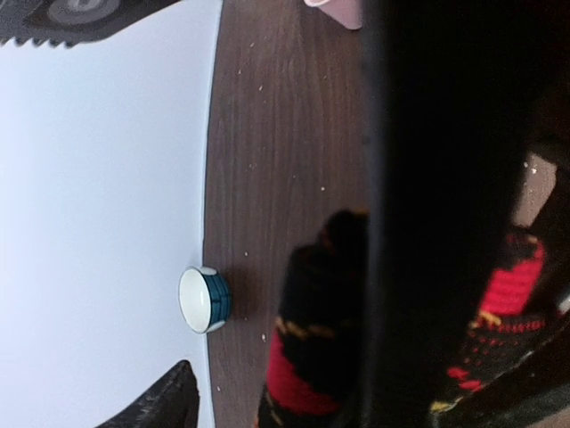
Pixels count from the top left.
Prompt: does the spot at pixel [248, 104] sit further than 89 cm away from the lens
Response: No

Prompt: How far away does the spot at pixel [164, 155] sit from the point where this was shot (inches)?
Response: Estimated at 20.8 in.

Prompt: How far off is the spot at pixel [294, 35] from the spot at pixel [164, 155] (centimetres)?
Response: Approximately 32.2 cm.

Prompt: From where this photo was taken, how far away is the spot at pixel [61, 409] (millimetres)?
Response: It's about 356 mm away.

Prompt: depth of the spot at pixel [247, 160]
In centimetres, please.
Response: Somewhere near 49.1 cm.

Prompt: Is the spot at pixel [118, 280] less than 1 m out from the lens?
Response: Yes

